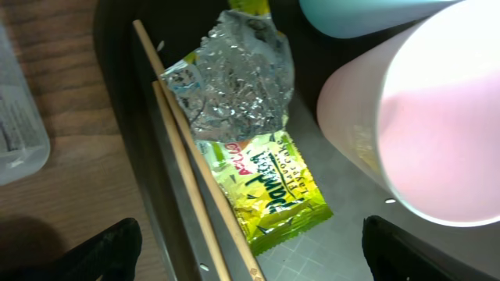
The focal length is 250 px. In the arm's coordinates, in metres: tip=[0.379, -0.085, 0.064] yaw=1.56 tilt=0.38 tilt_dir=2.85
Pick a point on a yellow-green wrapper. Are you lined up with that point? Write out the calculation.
Yellow-green wrapper: at (261, 172)
Where the gripper would land: (239, 187)
Offset right in the picture: about 0.013 m
Offset up in the picture: about 0.009 m
Picture right, in the arm's axes = (cos(yaw), sin(yaw)) = (cos(1.56), sin(1.56)) = (0.011, 1.000)
Picture up, in the arm's axes = (-sin(yaw), cos(yaw)) = (-1.000, 0.011)
Move = offset right * picture right + offset up * picture up = 0.013 * (0.011, 1.000) + 0.009 * (-1.000, 0.011) = (-0.009, 0.013) m
Target = tip + move = (0.379, -0.085) + (-0.009, 0.013) = (0.370, -0.072) m
Distance to move = sqrt((-0.009)^2 + 0.013^2) = 0.016 m
Lined up (within 0.02 m)? 0.016 < 0.02, so yes
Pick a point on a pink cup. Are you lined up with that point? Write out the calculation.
Pink cup: at (443, 163)
Where the gripper would land: (239, 187)
Offset right in the picture: about 0.084 m
Offset up in the picture: about 0.024 m
Picture right, in the arm's axes = (cos(yaw), sin(yaw)) = (cos(1.56), sin(1.56)) = (0.011, 1.000)
Picture up, in the arm's axes = (-sin(yaw), cos(yaw)) = (-1.000, 0.011)
Move = offset right * picture right + offset up * picture up = 0.084 * (0.011, 1.000) + 0.024 * (-1.000, 0.011) = (-0.023, 0.084) m
Target = tip + move = (0.379, -0.085) + (-0.023, 0.084) = (0.356, -0.001) m
Distance to move = sqrt((-0.023)^2 + 0.084^2) = 0.087 m
Lined up (within 0.02 m)? 0.087 >= 0.02, so no
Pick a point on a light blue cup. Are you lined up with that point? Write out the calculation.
Light blue cup: at (346, 19)
Where the gripper would land: (239, 187)
Offset right in the picture: about 0.048 m
Offset up in the picture: about 0.090 m
Picture right, in the arm's axes = (cos(yaw), sin(yaw)) = (cos(1.56), sin(1.56)) = (0.011, 1.000)
Picture up, in the arm's axes = (-sin(yaw), cos(yaw)) = (-1.000, 0.011)
Move = offset right * picture right + offset up * picture up = 0.048 * (0.011, 1.000) + 0.090 * (-1.000, 0.011) = (-0.089, 0.049) m
Target = tip + move = (0.379, -0.085) + (-0.089, 0.049) = (0.290, -0.036) m
Distance to move = sqrt((-0.089)^2 + 0.049^2) = 0.102 m
Lined up (within 0.02 m)? 0.102 >= 0.02, so no
